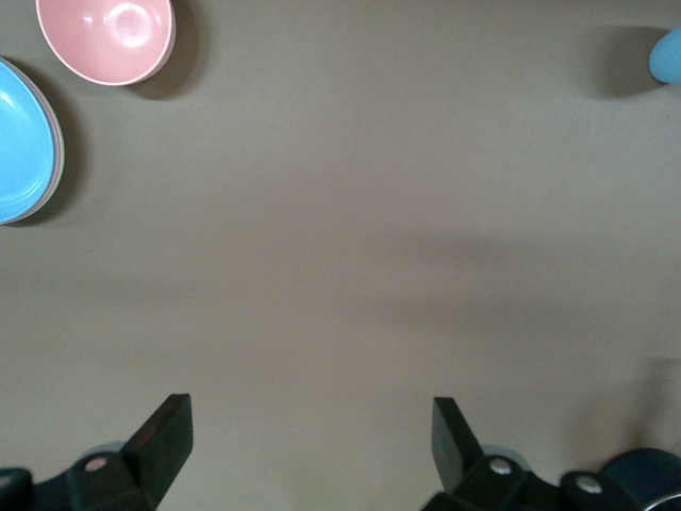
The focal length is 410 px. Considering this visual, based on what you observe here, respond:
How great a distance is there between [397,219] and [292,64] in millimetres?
222

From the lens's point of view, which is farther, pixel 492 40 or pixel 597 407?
pixel 597 407

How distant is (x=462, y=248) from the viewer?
530 millimetres

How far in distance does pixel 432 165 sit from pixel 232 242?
0.879ft

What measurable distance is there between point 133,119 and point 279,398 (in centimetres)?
41.1

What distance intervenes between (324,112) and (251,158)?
103mm

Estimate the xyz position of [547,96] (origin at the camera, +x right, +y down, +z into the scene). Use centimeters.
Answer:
(24.2, -19.1, 48.4)

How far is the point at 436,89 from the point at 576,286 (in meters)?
0.315

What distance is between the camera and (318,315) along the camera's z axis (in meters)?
0.552

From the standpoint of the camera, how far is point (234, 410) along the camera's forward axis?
0.589m

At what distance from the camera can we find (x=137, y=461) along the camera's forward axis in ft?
0.369

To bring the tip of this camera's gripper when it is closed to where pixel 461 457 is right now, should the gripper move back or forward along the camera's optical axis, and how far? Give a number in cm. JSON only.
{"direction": "back", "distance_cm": 4.9}

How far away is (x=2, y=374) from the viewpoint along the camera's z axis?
574 mm

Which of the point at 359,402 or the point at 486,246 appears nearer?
the point at 486,246

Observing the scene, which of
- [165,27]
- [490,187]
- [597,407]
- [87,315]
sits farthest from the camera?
[597,407]

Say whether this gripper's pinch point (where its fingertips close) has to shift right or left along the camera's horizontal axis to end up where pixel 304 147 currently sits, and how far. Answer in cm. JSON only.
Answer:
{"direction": "left", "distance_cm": 3.5}

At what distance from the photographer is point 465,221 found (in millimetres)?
521

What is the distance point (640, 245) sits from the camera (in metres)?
0.529

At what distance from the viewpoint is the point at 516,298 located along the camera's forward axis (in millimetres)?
547

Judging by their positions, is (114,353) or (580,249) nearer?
(580,249)

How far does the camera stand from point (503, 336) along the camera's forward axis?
56.1 cm

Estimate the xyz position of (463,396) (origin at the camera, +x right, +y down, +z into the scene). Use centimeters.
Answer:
(17.1, 19.8, 58.4)

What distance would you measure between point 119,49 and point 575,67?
52.3 cm

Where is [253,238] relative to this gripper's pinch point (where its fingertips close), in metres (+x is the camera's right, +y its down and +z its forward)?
(-0.103, -0.083, 0.361)

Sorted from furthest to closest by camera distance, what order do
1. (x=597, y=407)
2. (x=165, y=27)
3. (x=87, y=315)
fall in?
(x=597, y=407), (x=87, y=315), (x=165, y=27)

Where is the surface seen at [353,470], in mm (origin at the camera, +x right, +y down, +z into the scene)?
(16, 320, 615)

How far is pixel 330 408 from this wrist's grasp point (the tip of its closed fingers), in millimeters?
452
